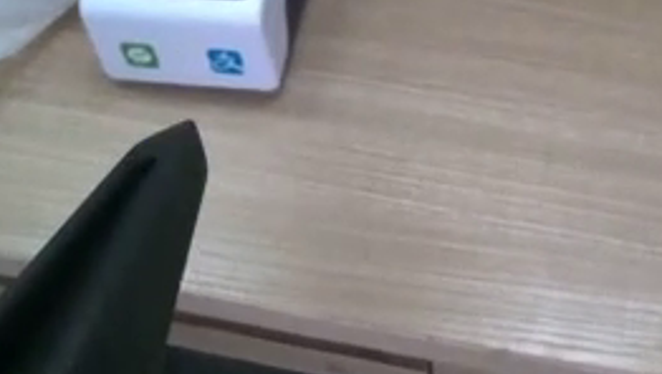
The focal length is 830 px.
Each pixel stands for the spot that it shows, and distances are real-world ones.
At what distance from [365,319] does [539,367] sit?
0.270 ft

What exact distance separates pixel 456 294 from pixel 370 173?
0.08 meters

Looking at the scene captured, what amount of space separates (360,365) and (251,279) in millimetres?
99

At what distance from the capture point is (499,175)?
0.40 m

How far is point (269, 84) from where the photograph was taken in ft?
1.44

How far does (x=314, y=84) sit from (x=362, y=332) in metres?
0.14

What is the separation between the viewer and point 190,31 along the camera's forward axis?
0.42 meters

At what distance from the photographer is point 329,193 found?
0.41 metres

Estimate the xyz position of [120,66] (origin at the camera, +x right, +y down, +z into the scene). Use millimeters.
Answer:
(-107, -62, 450)

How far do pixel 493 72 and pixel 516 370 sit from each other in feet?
0.52

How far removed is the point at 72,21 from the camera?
0.48m

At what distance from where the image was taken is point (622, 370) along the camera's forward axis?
35.1cm

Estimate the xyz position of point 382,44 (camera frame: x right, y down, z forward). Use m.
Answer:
(0.030, -0.078, 0.452)

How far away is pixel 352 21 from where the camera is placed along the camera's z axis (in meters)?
0.46

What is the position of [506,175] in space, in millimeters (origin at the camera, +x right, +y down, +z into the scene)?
(88, -6, 402)

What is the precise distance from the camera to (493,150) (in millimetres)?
410

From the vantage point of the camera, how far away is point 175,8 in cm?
41.3

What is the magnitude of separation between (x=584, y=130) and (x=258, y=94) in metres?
0.17
